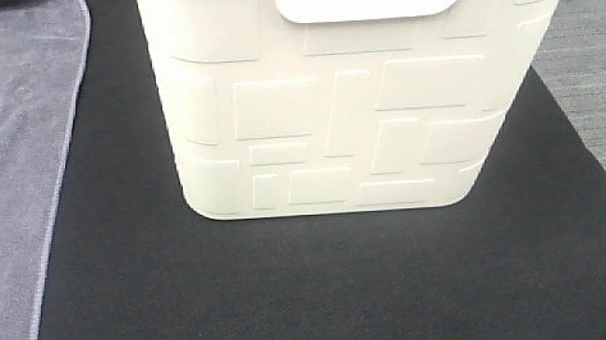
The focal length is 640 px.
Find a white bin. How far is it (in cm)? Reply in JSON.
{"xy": [320, 93], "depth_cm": 36.6}
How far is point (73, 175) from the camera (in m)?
0.49
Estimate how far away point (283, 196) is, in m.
0.44
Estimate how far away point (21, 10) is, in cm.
62.9
